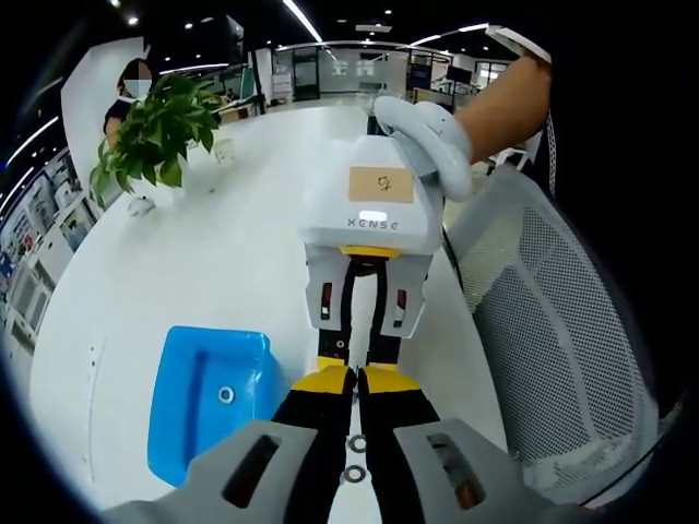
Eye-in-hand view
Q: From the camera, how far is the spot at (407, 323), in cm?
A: ~15.1 cm
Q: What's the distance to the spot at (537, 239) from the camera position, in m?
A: ~0.219 m
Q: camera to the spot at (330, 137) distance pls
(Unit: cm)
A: ~73.5 cm
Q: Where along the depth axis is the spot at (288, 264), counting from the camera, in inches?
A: ~12.3 in
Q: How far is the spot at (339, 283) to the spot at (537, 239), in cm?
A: ~25.0 cm
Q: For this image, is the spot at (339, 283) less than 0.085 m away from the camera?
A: no
